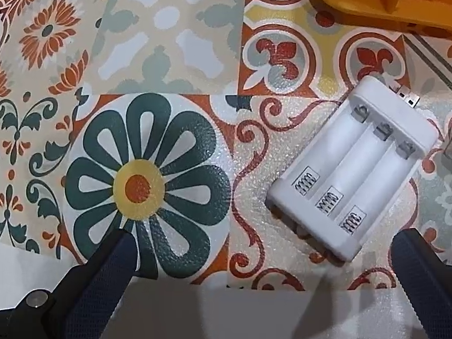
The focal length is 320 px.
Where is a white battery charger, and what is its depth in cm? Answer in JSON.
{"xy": [342, 183], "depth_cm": 14.1}
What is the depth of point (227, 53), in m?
0.17
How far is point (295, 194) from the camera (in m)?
0.13
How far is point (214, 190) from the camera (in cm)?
14.9
